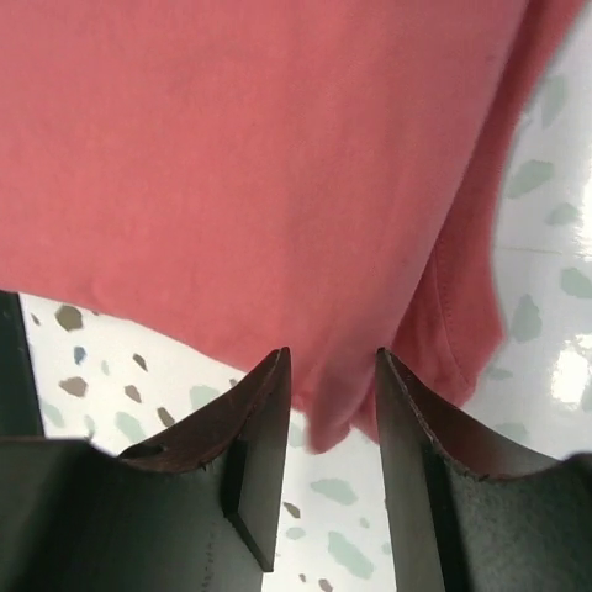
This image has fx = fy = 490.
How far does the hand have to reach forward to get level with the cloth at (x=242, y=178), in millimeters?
74 millimeters.
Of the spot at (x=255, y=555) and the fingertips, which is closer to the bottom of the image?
The spot at (x=255, y=555).
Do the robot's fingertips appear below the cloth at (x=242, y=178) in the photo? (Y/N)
Y.
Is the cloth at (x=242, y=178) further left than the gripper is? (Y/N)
Y.
